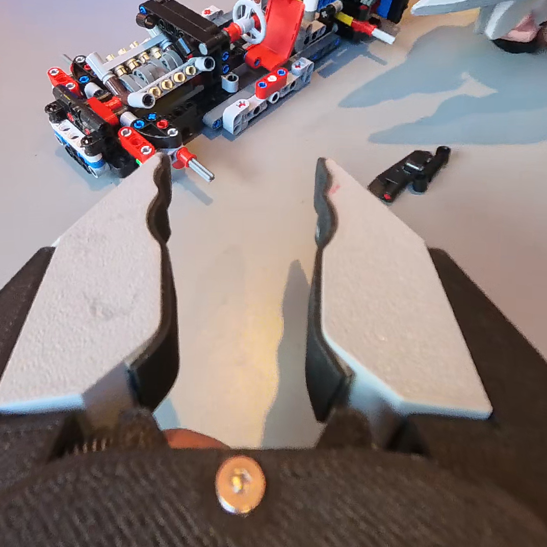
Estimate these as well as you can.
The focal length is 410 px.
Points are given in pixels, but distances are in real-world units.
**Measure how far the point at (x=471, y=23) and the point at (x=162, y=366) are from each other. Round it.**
34 cm

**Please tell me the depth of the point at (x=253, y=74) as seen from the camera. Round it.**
24 cm

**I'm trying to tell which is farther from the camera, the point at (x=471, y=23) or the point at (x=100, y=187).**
the point at (x=471, y=23)

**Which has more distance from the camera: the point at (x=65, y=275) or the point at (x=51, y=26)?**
the point at (x=51, y=26)

